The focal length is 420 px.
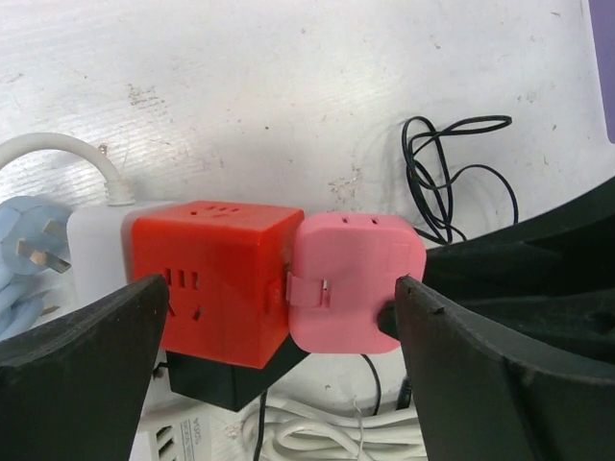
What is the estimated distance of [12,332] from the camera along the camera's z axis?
18.7cm

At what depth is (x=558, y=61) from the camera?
349 mm

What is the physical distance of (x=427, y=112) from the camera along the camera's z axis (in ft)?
0.997

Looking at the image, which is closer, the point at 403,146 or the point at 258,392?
the point at 258,392

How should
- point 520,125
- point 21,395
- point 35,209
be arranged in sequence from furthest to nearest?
1. point 520,125
2. point 35,209
3. point 21,395

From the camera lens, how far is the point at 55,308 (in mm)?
223

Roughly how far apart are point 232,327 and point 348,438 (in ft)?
0.616

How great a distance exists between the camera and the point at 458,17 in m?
0.306

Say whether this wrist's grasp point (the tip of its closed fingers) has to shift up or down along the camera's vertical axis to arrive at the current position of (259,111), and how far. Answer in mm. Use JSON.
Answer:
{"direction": "up", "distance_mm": 92}

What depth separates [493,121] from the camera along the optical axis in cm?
32.8

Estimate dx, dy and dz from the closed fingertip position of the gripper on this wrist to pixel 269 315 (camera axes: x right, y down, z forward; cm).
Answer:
(-0.6, 1.6, 2.2)

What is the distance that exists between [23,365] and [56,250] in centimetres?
15.2

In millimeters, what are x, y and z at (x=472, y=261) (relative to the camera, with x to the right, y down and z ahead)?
(73, 14, 186)

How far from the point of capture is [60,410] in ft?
0.268

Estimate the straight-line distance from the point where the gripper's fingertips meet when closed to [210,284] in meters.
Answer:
0.032

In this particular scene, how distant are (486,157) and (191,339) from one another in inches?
10.46

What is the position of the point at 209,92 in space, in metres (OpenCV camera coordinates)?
(-0.058, -0.081, 0.245)

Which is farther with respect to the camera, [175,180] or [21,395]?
[175,180]

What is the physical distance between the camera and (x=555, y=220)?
175 mm

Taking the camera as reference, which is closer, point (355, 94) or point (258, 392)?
point (258, 392)

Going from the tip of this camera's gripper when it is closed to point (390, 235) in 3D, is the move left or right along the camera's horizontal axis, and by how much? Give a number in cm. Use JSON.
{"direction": "right", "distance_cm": 4.4}

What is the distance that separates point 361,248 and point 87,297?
122 mm

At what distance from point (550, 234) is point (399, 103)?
6.15 inches

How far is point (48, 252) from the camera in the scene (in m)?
0.199

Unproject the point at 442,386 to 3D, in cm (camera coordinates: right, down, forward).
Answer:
(3.2, 3.7, 10.0)

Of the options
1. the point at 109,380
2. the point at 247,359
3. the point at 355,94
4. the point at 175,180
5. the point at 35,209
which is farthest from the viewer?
the point at 355,94

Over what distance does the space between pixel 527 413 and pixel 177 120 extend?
0.226 metres
